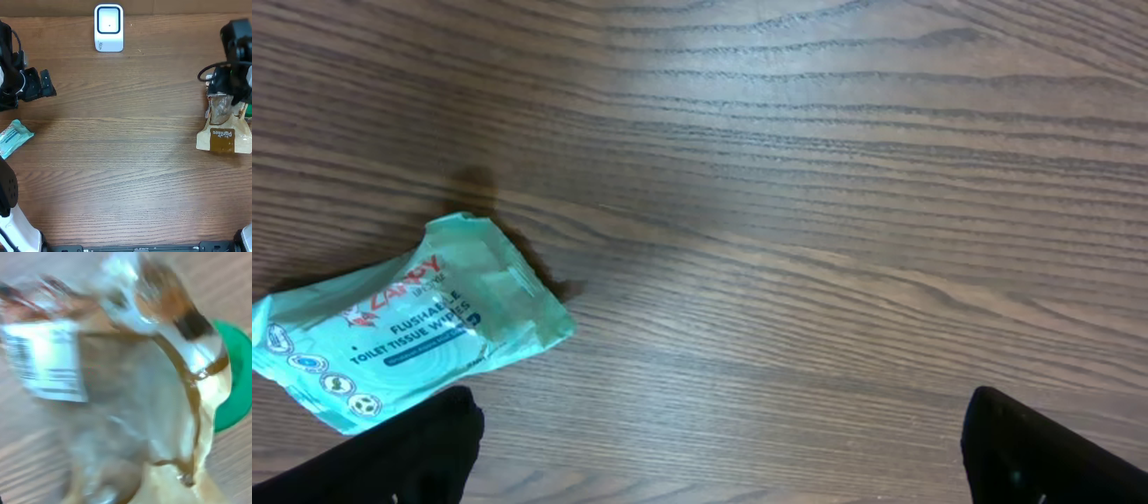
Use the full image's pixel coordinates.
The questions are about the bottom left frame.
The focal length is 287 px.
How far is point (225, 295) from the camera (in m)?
0.243
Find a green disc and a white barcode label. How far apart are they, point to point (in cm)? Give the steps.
Green disc: pixel (243, 377), depth ≈ 17.0 cm
White barcode label: pixel (47, 359), depth ≈ 14.9 cm
Difference in the image plane ≈ 11.0 cm
Depth difference = 17.0 − 14.9 = 2.1 cm
Total distance = √(difference in the image plane² + depth difference²) = √(11.0² + 2.1²) = 11.2 cm
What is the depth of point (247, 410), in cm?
17.3
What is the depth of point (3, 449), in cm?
23.5
